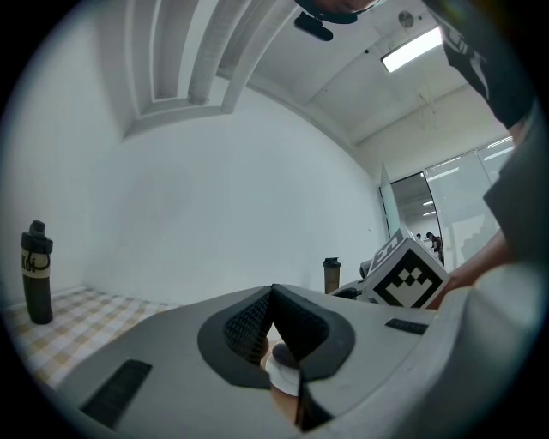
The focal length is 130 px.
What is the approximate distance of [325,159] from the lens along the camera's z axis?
1169 mm

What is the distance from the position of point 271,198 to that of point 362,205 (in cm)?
133.6

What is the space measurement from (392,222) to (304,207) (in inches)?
78.65

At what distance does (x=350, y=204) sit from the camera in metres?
1.26

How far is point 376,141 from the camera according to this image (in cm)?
186.8

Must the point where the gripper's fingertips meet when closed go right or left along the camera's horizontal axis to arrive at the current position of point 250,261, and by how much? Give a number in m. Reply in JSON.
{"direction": "left", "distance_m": 0.134}

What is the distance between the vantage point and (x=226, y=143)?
63.3 centimetres

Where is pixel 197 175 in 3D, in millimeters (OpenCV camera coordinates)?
(-365, -210, 532)

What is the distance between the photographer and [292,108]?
1200 mm

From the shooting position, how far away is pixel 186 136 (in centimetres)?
51.7

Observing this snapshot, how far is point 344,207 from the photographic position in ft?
3.87

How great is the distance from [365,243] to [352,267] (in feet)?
1.48

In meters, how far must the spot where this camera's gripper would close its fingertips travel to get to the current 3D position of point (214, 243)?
0.51

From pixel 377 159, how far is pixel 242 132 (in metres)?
2.52

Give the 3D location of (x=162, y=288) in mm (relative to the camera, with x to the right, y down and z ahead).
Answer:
(-445, 268, 375)

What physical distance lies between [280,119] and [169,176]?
94.7 centimetres

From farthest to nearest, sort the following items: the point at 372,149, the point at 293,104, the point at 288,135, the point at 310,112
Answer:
1. the point at 372,149
2. the point at 310,112
3. the point at 293,104
4. the point at 288,135

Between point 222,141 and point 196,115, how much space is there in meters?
0.25

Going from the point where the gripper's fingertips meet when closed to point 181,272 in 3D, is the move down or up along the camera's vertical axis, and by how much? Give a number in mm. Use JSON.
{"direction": "down", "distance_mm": 156}

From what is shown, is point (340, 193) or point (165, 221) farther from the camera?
point (340, 193)

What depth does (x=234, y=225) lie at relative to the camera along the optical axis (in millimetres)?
593

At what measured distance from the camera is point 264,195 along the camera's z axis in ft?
2.33

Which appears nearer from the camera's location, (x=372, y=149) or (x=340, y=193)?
(x=340, y=193)

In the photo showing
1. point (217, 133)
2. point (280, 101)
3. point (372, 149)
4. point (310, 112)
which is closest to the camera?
point (217, 133)

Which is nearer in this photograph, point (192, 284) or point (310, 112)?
point (192, 284)

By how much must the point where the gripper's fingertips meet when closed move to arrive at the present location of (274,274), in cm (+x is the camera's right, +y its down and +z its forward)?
(-1.9, 23.7, 54.6)

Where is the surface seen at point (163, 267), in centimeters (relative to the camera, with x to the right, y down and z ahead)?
(-44.2, 18.4, 39.6)
